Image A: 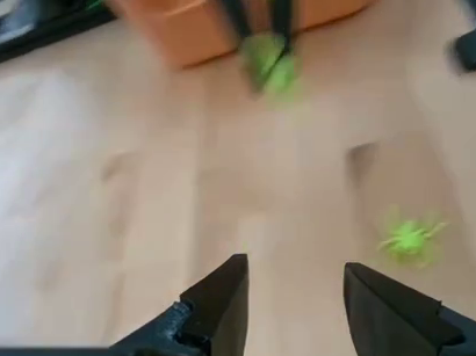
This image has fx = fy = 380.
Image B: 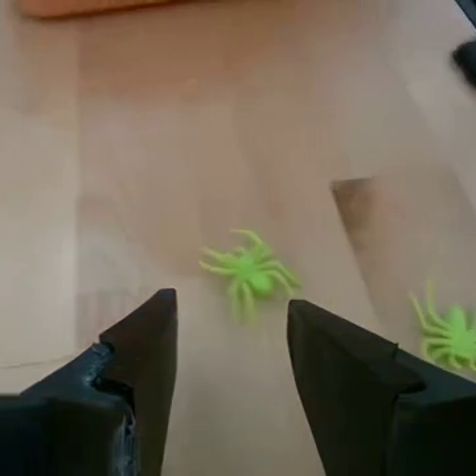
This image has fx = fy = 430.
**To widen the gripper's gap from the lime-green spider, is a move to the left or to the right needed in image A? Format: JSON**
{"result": "left"}

